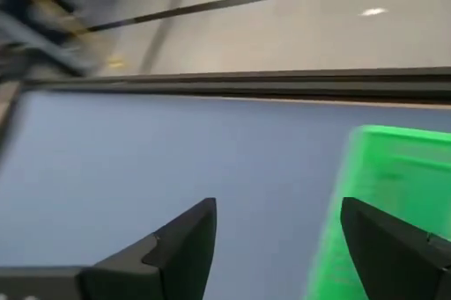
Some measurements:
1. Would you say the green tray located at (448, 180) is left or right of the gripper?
right
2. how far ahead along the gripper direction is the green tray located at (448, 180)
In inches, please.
2.2
